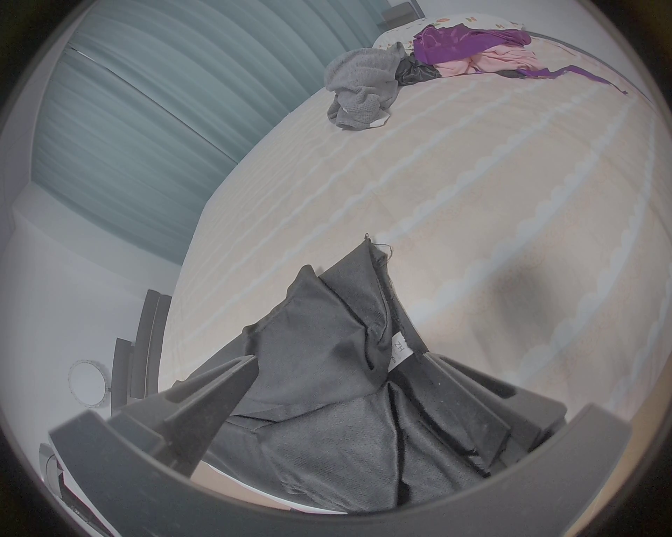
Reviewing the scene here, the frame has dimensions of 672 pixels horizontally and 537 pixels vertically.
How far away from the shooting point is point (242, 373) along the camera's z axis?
7.3 centimetres

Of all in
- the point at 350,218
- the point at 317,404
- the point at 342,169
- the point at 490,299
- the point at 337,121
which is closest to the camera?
the point at 490,299

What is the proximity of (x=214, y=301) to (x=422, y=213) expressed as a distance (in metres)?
0.421

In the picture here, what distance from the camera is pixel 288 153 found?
448mm

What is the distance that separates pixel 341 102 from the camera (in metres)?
0.262

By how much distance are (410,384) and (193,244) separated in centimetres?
113.6

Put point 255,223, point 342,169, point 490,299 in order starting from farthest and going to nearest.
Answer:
point 255,223 → point 342,169 → point 490,299

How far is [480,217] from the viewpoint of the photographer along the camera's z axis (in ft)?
0.415

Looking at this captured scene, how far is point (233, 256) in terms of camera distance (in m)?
0.370

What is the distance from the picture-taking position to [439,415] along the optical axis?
90 millimetres

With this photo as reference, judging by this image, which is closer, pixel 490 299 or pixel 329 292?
pixel 490 299

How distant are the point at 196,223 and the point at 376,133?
208.2cm

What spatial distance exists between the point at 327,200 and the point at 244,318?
218 millimetres

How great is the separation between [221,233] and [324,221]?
0.444 m

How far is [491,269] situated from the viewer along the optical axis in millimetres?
110

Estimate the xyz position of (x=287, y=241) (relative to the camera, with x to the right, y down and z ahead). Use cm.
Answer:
(-7.2, -4.1, 26.7)

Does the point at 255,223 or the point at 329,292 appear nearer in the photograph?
the point at 329,292

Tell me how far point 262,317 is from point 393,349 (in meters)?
0.178

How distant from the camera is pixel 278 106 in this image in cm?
100.0

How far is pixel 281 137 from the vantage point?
2.023ft

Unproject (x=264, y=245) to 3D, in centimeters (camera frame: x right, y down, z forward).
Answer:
(-12.4, -4.0, 30.3)

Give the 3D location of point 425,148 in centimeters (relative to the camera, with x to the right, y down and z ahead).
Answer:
(11.0, -14.8, 18.6)

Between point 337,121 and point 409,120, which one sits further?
point 337,121
